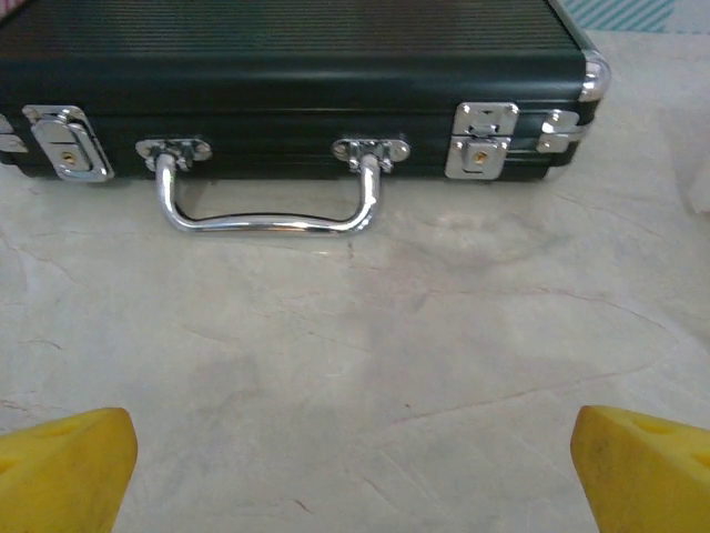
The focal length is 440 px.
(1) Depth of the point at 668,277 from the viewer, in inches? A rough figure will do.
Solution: 8 in, roughly.
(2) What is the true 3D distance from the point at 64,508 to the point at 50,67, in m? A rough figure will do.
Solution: Around 0.18 m, point to point.
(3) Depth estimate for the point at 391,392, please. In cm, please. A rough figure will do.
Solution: I'd say 16 cm.
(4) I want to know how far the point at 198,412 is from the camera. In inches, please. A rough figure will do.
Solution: I'd estimate 6 in.
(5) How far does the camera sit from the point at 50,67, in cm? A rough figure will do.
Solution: Looks like 18 cm.
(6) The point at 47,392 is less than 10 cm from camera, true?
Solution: no
